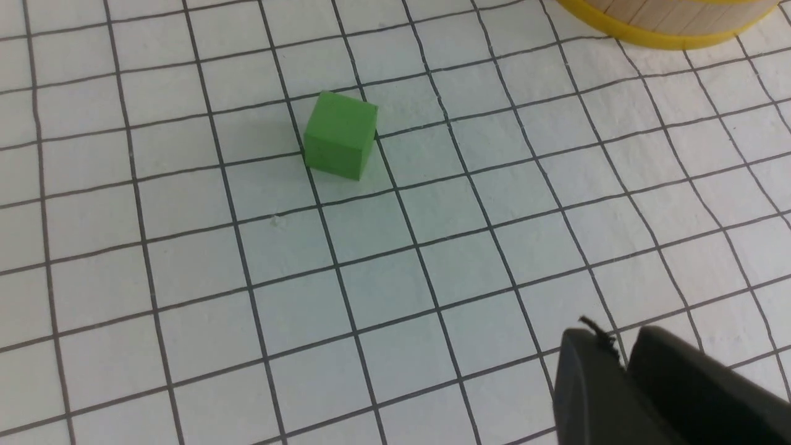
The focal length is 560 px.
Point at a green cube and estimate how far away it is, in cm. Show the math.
Pixel: (341, 135)
Edges: (329, 173), (350, 97)
Size in the image = √((350 - 329)² + (173 - 97)²) = 79 px
Physical size ≈ 4.9 cm
Distance = focal length · physical size / size in the image = 560 · 4.9 / 79 = 34.7 cm
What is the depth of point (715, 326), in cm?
36.0
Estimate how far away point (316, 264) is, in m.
0.338
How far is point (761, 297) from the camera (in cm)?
37.1
